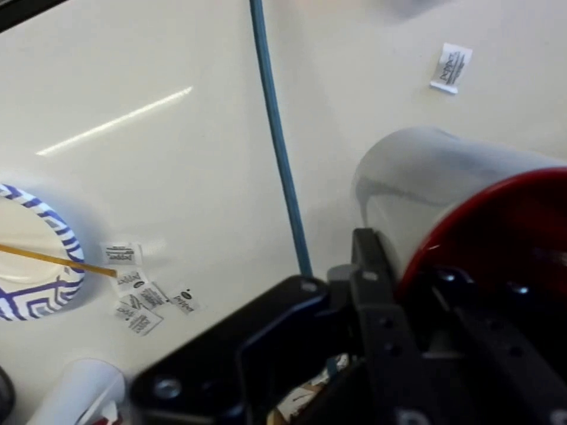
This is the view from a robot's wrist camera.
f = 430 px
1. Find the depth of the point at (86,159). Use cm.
39.3 centimeters.
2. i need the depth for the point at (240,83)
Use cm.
36.1 centimeters.
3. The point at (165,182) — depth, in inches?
15.9 inches.
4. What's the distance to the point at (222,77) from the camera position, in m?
0.358 meters.
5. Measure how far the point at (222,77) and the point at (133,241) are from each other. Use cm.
18.7 centimeters.
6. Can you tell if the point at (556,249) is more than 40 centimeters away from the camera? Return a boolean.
False
